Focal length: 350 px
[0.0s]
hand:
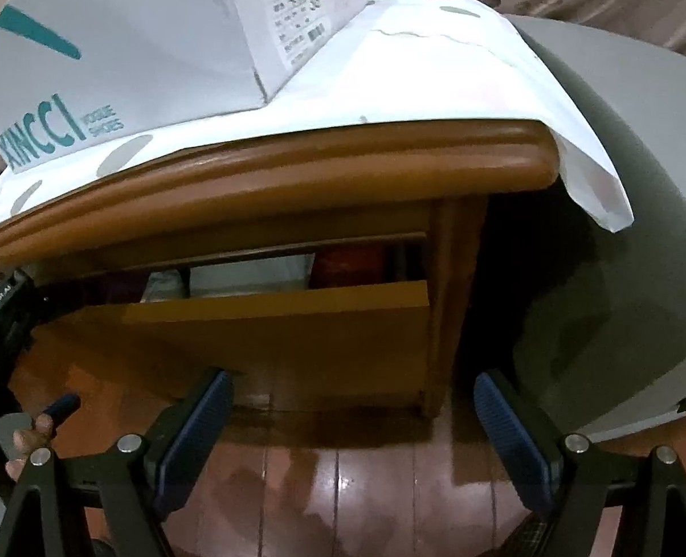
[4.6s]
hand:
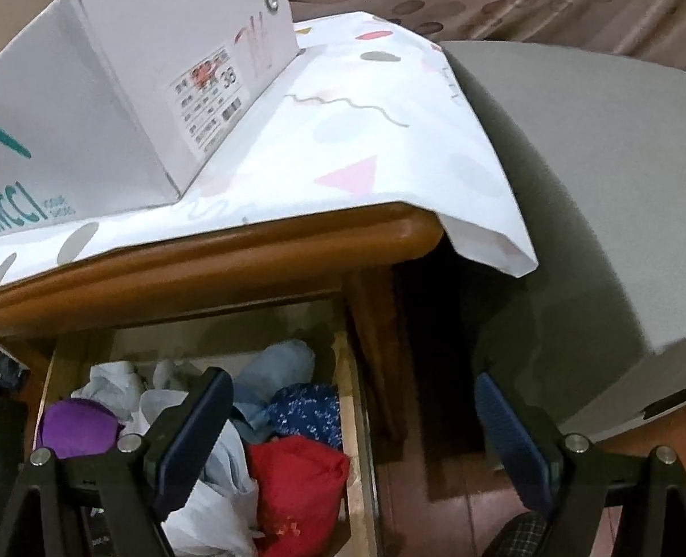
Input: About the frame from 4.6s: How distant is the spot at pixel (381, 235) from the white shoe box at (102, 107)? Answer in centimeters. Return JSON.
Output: {"value_cm": 13}
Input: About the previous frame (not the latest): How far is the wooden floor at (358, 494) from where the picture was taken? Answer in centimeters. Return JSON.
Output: {"value_cm": 44}
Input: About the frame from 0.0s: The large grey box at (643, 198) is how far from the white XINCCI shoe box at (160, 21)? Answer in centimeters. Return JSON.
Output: {"value_cm": 24}
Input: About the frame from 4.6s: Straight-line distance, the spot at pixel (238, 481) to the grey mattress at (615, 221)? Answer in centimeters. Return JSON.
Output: {"value_cm": 25}
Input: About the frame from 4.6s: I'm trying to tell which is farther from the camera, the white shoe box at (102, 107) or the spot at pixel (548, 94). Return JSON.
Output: {"value": "spot at pixel (548, 94)"}
